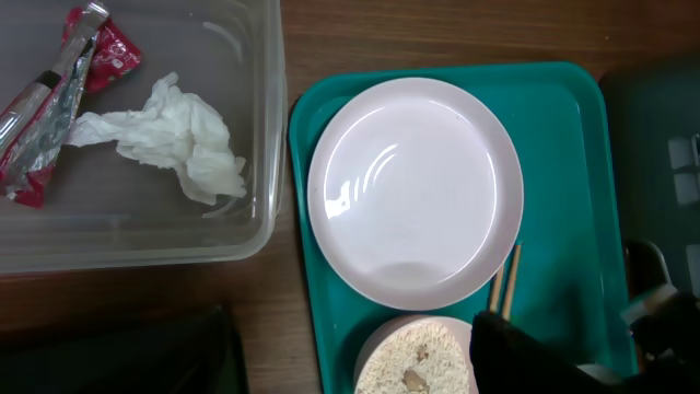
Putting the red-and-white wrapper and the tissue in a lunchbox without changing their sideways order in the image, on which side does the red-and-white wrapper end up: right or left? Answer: Left
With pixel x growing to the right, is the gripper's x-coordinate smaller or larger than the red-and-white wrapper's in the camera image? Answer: Larger
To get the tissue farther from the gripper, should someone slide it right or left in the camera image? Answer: Left
